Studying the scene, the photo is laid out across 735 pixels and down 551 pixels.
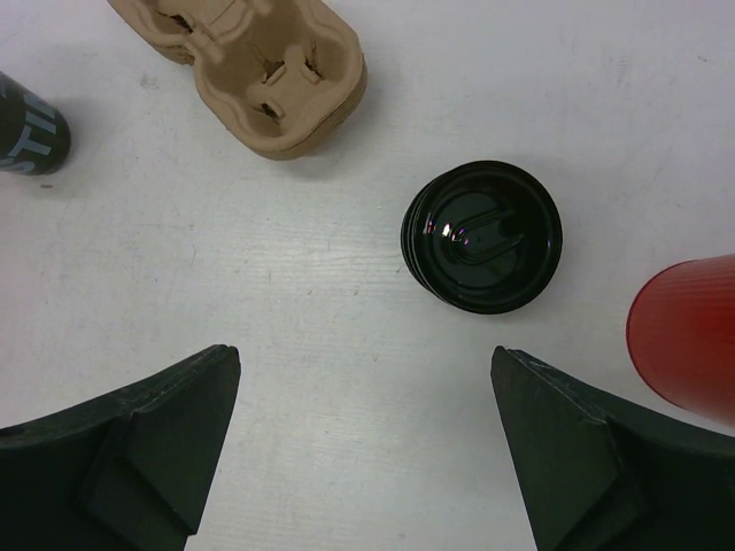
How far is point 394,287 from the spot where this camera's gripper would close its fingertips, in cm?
20.0

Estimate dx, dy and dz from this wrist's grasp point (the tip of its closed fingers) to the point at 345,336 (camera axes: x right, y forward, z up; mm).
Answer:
(-13, 201, -30)

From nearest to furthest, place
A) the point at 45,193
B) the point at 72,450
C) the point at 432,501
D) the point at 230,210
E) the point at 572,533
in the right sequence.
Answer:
1. the point at 72,450
2. the point at 572,533
3. the point at 432,501
4. the point at 230,210
5. the point at 45,193

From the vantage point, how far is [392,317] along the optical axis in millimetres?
346

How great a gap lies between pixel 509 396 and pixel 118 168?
385mm

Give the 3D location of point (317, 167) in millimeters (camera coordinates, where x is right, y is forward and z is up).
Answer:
(-38, 362, 86)

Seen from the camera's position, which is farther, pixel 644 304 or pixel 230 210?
pixel 230 210

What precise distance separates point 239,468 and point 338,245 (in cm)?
19.4

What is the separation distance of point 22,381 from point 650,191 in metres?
0.532

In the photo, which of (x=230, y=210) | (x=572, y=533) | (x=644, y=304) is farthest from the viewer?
(x=230, y=210)

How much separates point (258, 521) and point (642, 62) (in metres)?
0.455

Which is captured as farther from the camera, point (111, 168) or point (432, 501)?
point (111, 168)

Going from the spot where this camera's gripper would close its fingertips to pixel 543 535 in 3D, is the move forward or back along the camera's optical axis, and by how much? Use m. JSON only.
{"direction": "back", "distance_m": 0.047}

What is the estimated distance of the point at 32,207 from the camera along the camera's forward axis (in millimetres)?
398

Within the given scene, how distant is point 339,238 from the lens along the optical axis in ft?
1.167

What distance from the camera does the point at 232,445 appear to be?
0.358 metres

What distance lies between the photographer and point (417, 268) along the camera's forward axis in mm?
270

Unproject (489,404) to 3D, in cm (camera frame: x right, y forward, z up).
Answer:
(9.2, 33.2, -9.6)

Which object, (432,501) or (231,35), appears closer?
(231,35)

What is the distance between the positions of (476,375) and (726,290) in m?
0.161

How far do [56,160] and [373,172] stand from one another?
0.273 meters

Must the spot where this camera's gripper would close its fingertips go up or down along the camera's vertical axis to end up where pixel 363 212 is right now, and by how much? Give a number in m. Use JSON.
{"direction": "up", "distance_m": 0.067}

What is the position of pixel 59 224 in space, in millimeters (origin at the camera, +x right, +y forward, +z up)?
(-269, 393, 44)

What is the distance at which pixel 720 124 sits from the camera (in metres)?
0.320

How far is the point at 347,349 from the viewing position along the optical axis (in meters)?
0.349

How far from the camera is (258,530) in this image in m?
0.351

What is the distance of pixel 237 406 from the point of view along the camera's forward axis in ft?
1.179
